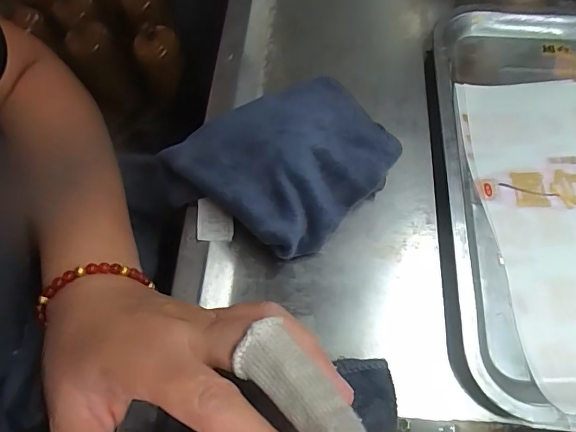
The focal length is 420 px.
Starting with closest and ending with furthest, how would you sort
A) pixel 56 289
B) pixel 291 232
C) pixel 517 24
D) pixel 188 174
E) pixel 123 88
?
pixel 56 289, pixel 291 232, pixel 188 174, pixel 517 24, pixel 123 88

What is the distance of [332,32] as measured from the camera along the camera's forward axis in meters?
0.416

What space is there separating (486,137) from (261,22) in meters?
0.235

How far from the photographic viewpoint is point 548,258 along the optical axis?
0.310 metres

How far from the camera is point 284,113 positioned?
0.321 meters

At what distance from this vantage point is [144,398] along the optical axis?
17.3cm

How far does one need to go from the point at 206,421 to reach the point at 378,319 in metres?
0.171

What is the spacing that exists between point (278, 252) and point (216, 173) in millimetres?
73

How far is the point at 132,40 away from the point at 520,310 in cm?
74.1

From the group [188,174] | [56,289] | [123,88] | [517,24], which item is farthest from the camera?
[123,88]

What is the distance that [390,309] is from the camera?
30.0 cm

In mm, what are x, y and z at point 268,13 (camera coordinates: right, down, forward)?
(-19, -197, 412)

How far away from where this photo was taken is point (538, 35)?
1.286 feet

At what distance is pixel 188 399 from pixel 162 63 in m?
0.720

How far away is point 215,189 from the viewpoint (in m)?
0.305

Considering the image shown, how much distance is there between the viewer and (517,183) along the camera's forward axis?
0.335 m

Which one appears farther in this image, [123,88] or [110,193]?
[123,88]

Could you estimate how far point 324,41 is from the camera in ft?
1.350

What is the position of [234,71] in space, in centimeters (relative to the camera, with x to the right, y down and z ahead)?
(-4.8, -13.2, 39.0)

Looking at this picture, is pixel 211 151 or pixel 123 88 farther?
pixel 123 88

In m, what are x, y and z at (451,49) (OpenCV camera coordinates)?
(0.153, -0.155, 0.386)

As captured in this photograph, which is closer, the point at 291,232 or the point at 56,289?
the point at 56,289

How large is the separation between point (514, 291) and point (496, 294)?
1.6 centimetres
